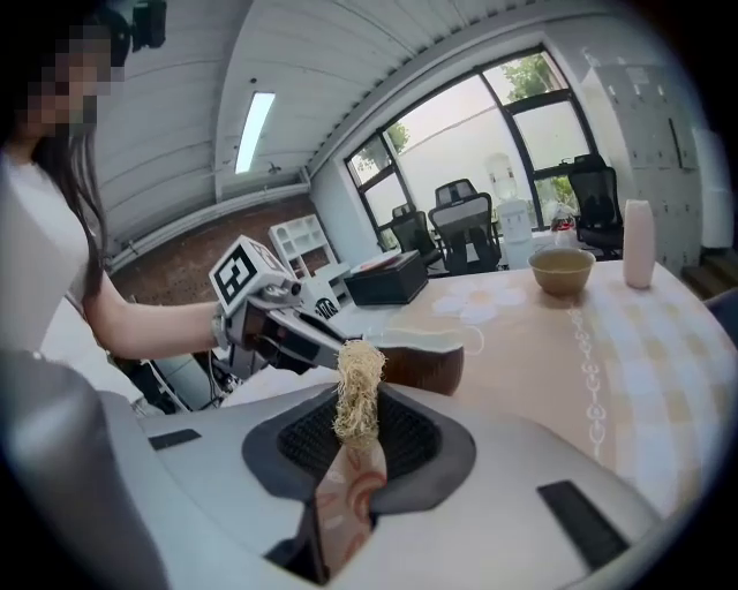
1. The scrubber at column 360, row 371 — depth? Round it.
The depth of the scrubber at column 360, row 371 is 0.1 m.
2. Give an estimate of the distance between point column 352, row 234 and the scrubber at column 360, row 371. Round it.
The distance from point column 352, row 234 to the scrubber at column 360, row 371 is 3.4 m.
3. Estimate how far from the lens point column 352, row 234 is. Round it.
Point column 352, row 234 sits 3.2 m from the camera.
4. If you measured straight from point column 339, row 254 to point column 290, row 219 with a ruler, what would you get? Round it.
The real-world distance between point column 339, row 254 and point column 290, row 219 is approximately 1.3 m.
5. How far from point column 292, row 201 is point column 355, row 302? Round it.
The segment joining point column 355, row 302 and point column 292, row 201 has a length of 3.6 m.
